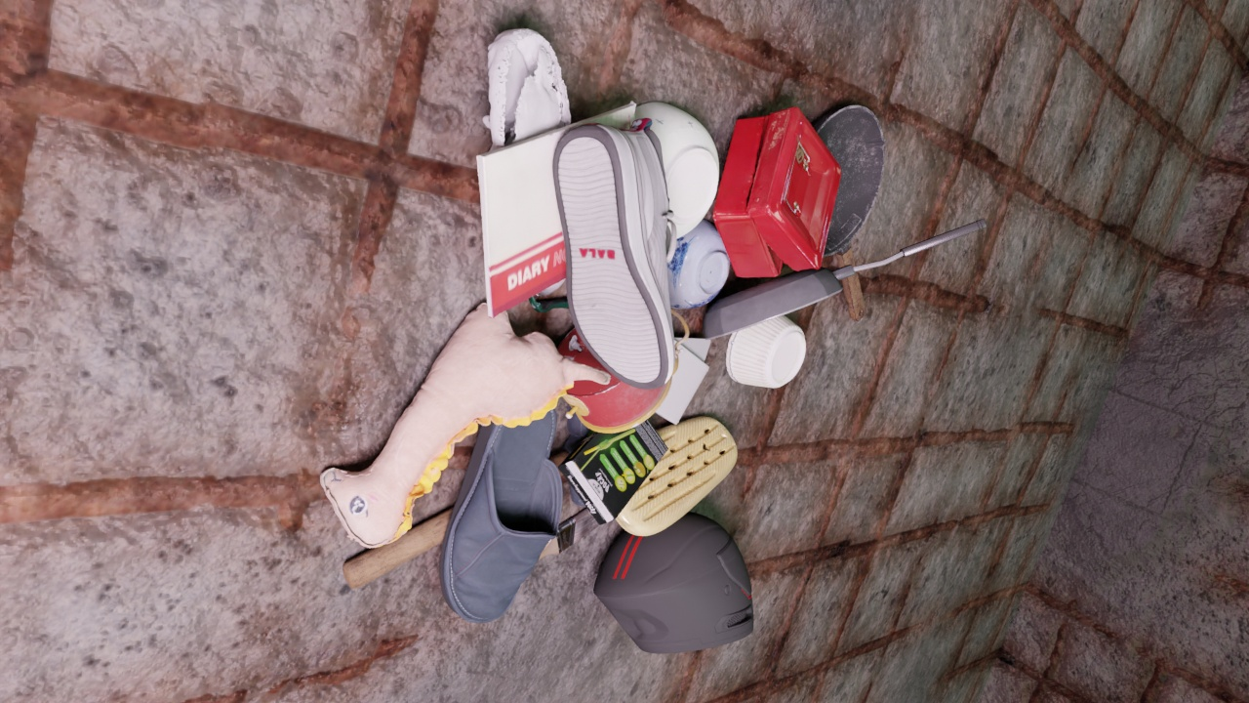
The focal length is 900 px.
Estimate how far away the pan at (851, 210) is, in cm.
125.3
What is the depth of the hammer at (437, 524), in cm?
97.4
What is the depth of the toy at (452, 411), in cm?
85.5
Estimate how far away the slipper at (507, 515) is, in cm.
93.0
